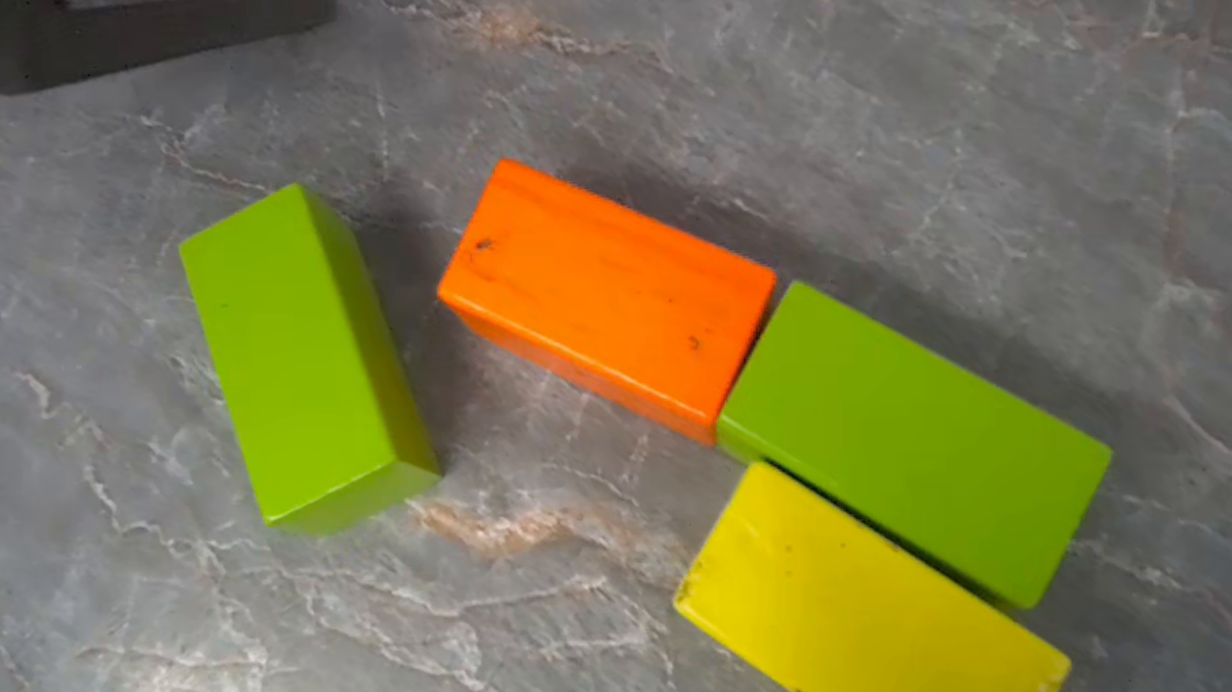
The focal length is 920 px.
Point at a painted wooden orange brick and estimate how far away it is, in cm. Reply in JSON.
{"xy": [596, 290], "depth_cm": 17.5}
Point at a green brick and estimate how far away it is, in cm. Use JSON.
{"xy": [332, 437], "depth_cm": 17.8}
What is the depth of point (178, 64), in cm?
23.5
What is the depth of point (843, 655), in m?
0.15
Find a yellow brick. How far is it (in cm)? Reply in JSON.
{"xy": [804, 590], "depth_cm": 15.8}
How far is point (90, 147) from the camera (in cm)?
23.6
